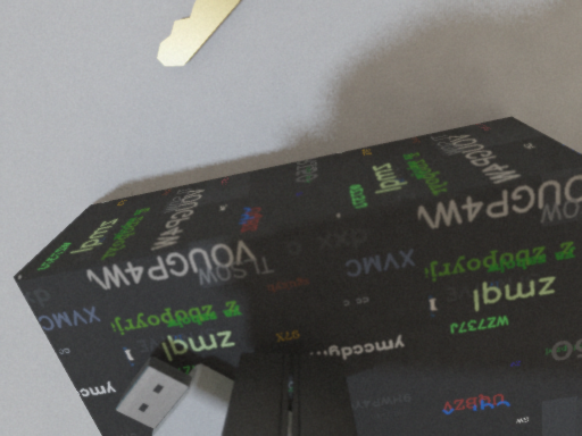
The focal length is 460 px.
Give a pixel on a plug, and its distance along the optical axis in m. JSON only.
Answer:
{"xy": [180, 400], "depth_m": 0.089}

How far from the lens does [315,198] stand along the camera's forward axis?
89 mm

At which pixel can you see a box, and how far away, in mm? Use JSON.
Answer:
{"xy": [346, 273], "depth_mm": 84}

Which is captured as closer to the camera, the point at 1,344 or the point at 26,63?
the point at 26,63

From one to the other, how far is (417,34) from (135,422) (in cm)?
10.5

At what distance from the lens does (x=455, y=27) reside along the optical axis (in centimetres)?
9.9

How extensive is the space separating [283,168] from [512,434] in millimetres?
78

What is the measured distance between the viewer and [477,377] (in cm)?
9.3

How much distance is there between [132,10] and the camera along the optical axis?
10.0cm

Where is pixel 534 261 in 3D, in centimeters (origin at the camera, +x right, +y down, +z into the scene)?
(4.3, 0.8, 8.2)

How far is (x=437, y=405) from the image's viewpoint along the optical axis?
9.7cm

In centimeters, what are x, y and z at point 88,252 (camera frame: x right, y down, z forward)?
(-4.0, 0.7, 9.0)

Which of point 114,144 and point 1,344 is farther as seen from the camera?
point 1,344

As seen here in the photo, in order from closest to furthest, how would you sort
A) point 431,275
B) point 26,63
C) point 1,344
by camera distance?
point 431,275 < point 26,63 < point 1,344

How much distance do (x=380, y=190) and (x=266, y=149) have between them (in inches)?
1.46

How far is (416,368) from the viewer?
0.305 feet

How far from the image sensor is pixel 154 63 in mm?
104

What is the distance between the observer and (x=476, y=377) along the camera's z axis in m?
0.093

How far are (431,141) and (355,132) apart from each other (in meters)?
0.018
